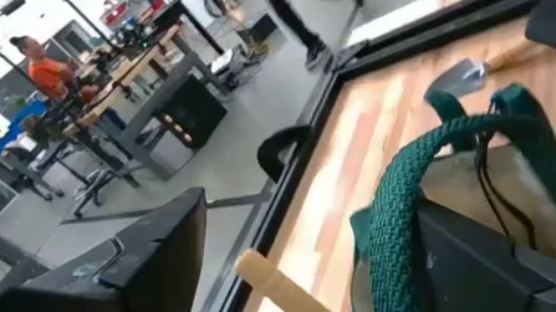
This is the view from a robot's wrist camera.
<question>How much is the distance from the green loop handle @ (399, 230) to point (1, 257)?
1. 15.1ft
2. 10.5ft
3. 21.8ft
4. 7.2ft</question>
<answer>2. 10.5ft</answer>
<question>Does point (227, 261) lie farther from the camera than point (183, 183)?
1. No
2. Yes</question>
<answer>1. No</answer>
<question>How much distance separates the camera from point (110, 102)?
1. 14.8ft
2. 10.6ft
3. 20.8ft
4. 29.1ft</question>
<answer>2. 10.6ft</answer>
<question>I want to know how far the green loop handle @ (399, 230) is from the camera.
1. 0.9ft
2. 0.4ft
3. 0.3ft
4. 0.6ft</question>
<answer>3. 0.3ft</answer>
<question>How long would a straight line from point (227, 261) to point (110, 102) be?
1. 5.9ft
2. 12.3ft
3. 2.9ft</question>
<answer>1. 5.9ft</answer>
